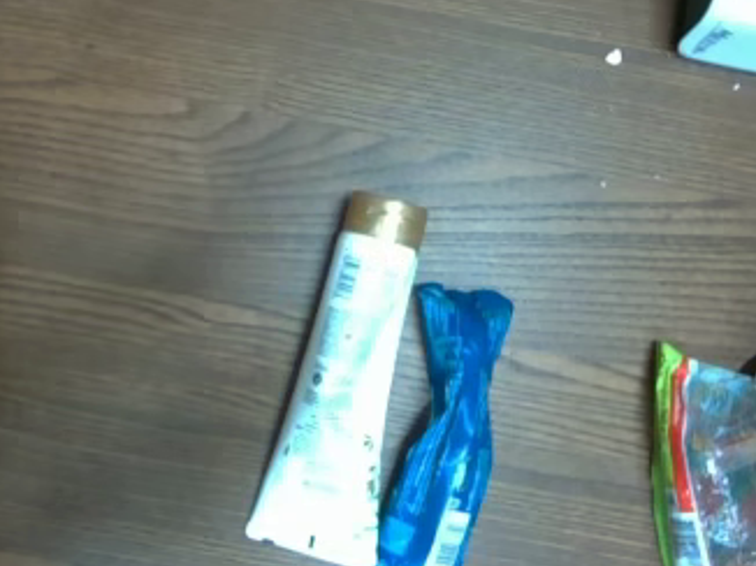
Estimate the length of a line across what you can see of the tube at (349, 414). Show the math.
Actual size ≈ 21.0 cm
Endpoints: (308, 553), (413, 206)
Apparent size = √((413 - 308)² + (553 - 206)²) = 363 px
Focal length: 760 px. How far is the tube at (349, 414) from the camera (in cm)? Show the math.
Distance = focal length × actual size / apparent size = 760 × 21.0 / 363 = 44.0 cm
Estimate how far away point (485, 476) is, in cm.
43.7
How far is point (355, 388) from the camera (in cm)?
43.3
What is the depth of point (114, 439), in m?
0.451
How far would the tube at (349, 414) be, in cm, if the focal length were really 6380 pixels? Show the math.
Distance = focal length × actual size / apparent size = 6380 × 21.0 / 363 = 369.1 cm
